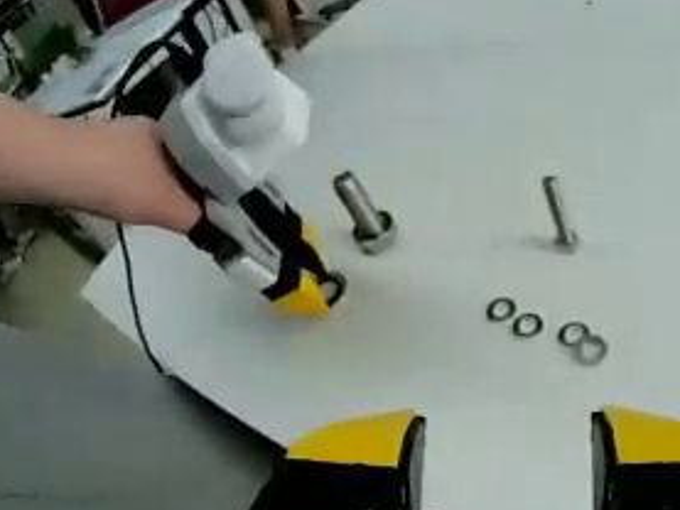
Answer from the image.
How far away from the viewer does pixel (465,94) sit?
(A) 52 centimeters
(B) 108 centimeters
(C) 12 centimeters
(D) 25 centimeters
(A)
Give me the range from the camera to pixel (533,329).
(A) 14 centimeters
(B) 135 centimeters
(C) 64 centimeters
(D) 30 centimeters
(D)
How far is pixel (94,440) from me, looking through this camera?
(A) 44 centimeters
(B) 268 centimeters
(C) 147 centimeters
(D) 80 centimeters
(A)
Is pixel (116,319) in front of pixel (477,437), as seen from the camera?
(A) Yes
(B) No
(B)
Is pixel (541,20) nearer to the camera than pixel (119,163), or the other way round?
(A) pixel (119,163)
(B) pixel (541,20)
(A)
